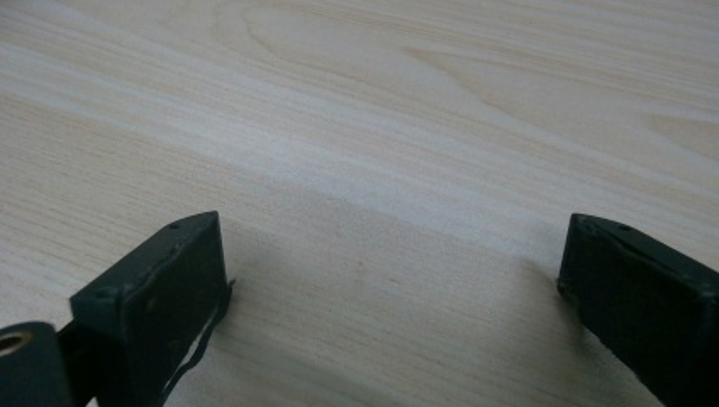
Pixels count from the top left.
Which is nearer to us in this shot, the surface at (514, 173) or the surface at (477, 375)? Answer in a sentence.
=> Between the surface at (514, 173) and the surface at (477, 375), the lens is nearest to the surface at (477, 375).
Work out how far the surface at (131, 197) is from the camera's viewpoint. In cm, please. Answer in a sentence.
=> From the viewpoint of this photo, the surface at (131, 197) is 11.3 cm away.
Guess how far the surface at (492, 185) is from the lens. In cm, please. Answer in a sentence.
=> The camera is separated from the surface at (492, 185) by 11.5 cm.
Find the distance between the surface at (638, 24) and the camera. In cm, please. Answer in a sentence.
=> The surface at (638, 24) sits 14.9 cm from the camera.
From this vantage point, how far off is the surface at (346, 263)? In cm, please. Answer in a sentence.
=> The surface at (346, 263) appears at a camera distance of 10.4 cm.
